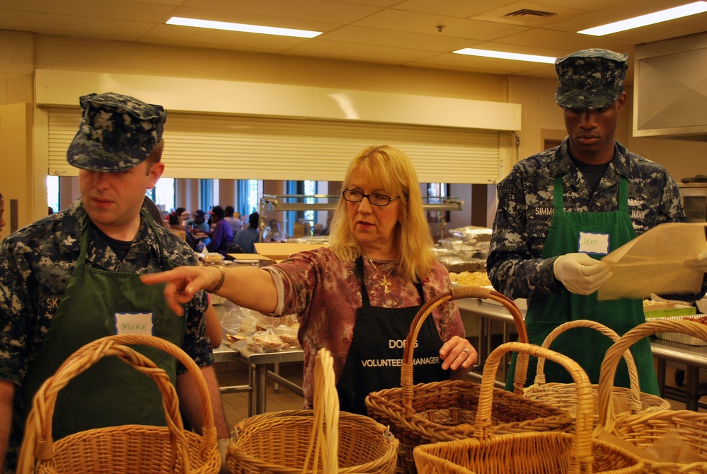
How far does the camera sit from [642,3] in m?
4.69

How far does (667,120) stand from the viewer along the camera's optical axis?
5.54 metres

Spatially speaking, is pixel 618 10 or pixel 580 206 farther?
pixel 618 10

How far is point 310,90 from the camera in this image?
6367 mm

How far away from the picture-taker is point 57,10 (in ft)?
15.8

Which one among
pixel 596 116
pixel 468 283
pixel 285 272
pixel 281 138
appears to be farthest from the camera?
pixel 281 138

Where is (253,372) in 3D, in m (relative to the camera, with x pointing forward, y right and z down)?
(4.70, -0.70, 0.94)

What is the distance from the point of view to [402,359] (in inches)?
68.7

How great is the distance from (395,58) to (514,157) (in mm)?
1928

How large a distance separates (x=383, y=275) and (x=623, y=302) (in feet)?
2.61

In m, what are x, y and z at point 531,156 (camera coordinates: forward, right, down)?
(2.27, 0.60, -0.27)

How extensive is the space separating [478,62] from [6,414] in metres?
6.00

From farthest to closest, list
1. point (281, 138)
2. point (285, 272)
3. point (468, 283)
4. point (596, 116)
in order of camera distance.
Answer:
point (281, 138), point (468, 283), point (596, 116), point (285, 272)

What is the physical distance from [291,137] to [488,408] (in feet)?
18.1

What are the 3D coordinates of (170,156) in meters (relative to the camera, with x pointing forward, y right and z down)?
(6.15, -1.65, -0.72)

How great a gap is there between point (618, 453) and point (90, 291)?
1.19m

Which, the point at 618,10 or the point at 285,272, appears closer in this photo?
the point at 285,272

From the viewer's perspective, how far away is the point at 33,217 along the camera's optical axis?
5609 mm

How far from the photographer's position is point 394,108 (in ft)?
22.1

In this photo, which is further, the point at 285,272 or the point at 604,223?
the point at 604,223

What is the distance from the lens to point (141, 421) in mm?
1627

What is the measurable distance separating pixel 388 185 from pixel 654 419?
89 cm

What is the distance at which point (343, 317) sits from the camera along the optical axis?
5.88 feet
